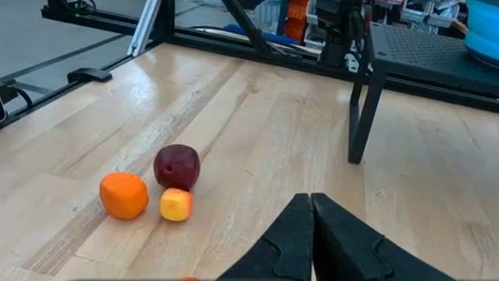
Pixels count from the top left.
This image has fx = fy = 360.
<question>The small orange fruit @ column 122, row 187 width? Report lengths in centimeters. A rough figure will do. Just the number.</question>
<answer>4</answer>
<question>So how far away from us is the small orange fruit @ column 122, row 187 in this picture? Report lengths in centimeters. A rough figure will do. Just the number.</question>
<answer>30</answer>
